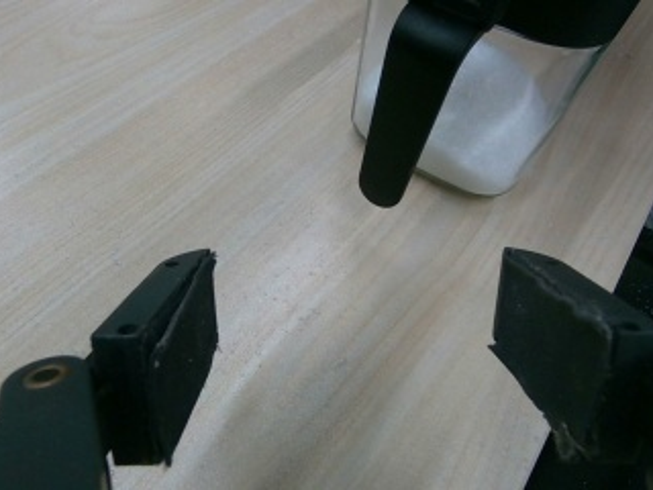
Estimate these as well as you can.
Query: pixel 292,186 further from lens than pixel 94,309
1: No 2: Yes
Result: 2
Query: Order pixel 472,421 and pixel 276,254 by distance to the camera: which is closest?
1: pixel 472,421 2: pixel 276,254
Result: 1
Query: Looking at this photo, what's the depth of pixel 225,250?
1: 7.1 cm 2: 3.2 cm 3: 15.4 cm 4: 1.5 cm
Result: 3
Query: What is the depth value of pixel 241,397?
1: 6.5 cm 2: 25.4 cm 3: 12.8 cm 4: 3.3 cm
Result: 3
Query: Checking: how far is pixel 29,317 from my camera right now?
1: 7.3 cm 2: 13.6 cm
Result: 2
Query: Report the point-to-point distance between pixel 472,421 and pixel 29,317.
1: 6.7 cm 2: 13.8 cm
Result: 2
